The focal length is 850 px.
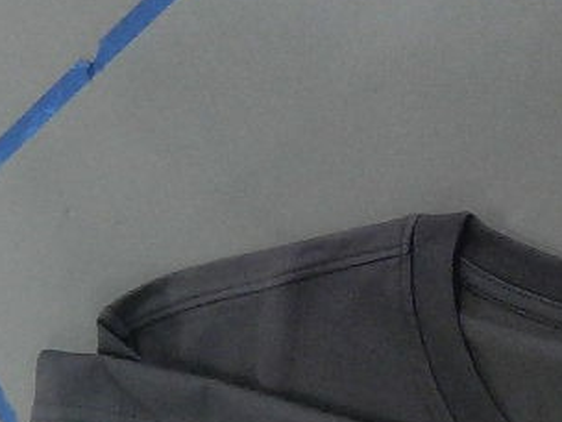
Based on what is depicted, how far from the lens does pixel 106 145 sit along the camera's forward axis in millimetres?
369

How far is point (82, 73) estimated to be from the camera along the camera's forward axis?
373 millimetres

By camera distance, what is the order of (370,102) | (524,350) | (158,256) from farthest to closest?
1. (158,256)
2. (370,102)
3. (524,350)

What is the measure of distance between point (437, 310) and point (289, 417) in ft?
0.244

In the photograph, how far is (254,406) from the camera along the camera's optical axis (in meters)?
0.343

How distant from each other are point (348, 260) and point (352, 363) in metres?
0.040

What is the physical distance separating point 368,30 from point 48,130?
148mm

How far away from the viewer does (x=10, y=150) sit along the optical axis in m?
0.389

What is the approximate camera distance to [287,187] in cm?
33.7

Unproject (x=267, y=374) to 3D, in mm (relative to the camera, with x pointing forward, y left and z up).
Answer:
(340, 5, -65)

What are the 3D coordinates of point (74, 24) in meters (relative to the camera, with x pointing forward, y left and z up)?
(0.374, 0.087, 0.079)

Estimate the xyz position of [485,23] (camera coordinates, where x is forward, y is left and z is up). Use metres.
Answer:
(0.310, -0.075, 0.069)

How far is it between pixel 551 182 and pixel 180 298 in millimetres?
156

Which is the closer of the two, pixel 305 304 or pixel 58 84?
pixel 305 304

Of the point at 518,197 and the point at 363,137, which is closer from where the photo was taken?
the point at 518,197

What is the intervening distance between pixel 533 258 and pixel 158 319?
15.6cm

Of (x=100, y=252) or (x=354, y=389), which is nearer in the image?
(x=354, y=389)

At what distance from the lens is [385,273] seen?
0.322 metres

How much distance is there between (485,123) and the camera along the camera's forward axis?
0.309 meters

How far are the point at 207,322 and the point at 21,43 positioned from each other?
0.149 m

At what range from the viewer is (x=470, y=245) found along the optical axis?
0.310 metres

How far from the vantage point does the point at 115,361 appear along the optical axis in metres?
0.367

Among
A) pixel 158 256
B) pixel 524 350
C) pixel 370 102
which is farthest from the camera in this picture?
pixel 158 256
